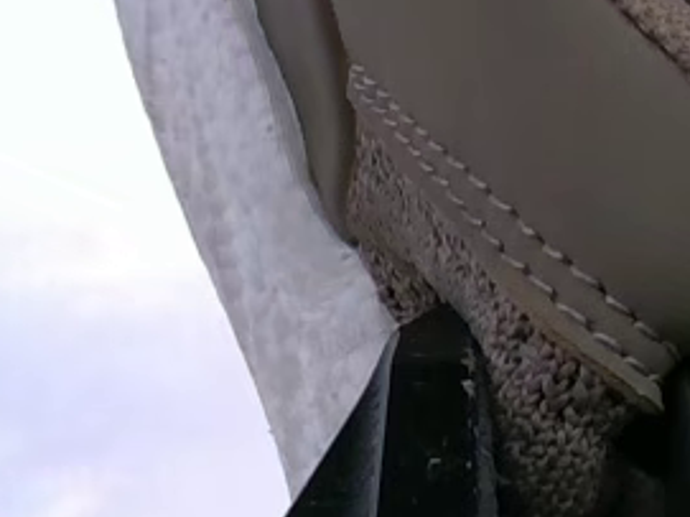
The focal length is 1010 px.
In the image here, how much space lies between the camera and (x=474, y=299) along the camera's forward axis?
7.9 cm

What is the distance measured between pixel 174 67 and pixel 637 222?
0.242ft

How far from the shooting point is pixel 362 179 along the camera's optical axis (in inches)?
3.76

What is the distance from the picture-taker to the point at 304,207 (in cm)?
11.0

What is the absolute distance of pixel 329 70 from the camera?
9.8cm

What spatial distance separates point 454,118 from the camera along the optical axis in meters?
0.080

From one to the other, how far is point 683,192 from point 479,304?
0.061 ft

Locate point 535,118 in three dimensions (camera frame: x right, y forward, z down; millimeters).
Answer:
(14, 74, -10)

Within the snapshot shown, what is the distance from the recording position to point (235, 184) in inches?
4.68

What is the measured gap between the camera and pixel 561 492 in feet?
0.246

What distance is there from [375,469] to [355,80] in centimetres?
3.7

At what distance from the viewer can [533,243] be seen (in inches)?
2.94

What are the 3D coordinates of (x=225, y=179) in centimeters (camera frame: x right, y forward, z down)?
(-1.4, 12.1, -0.9)

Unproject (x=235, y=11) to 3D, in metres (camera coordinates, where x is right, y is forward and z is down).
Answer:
(-0.012, 0.118, -0.029)

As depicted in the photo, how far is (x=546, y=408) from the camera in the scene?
0.246ft

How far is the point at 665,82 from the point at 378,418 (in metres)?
0.032
